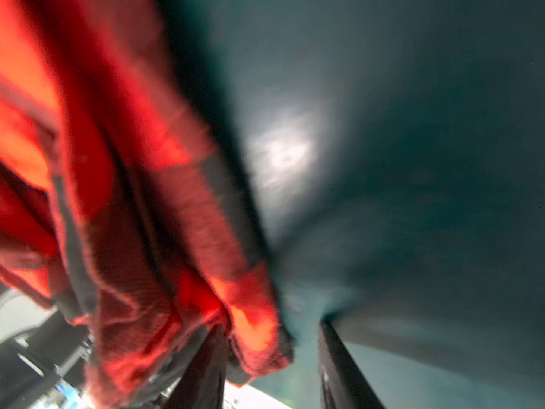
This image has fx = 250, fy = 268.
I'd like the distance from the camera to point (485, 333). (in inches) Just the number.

2.6

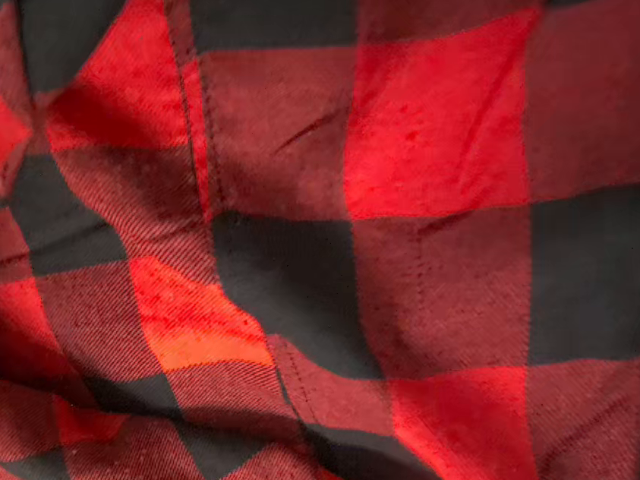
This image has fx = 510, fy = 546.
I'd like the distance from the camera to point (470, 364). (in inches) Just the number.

5.8

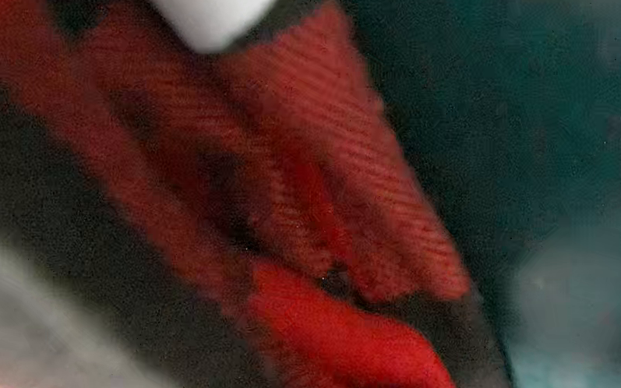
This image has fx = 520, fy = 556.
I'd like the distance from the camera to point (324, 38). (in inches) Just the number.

2.0

